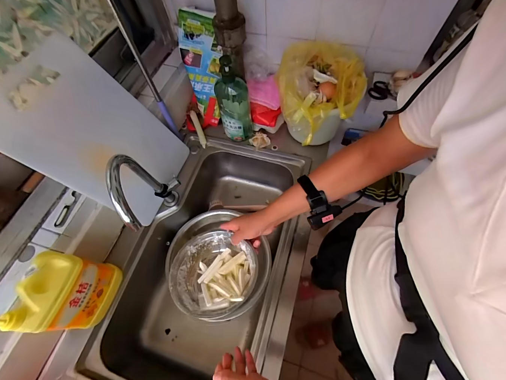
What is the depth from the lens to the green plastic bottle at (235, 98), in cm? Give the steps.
Opposite edges: (221, 55), (244, 140)
True span parallel to the image plane ~ 27.1 cm
Span in the image = sqrt((244 - 221)**2 + (140 - 55)**2) = 88 px
Focal length ~ 240 px
Depth = focal length * true span / span in the image = 240 * 27.1 / 88 = 73.9 cm
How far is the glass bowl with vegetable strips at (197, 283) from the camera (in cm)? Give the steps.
Opposite edges: (212, 231), (212, 321)
True span parallel to the image plane ~ 19.7 cm
Span in the image = 321 - 231 = 90 px
Depth = focal length * true span / span in the image = 240 * 19.7 / 90 = 52.5 cm
